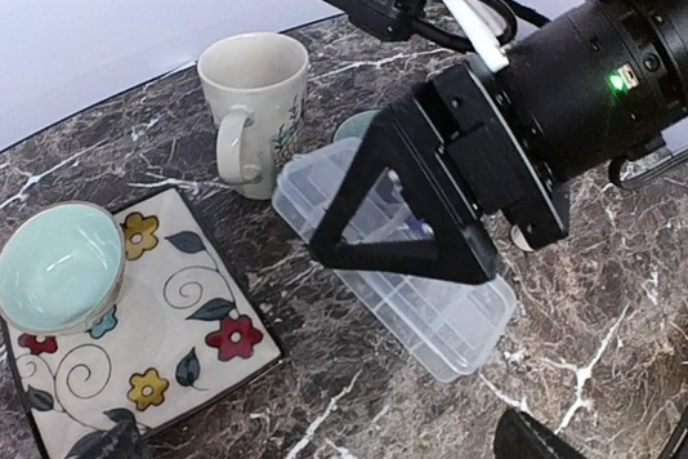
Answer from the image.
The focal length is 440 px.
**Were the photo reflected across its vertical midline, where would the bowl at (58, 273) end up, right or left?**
right

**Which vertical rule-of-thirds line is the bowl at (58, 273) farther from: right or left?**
right

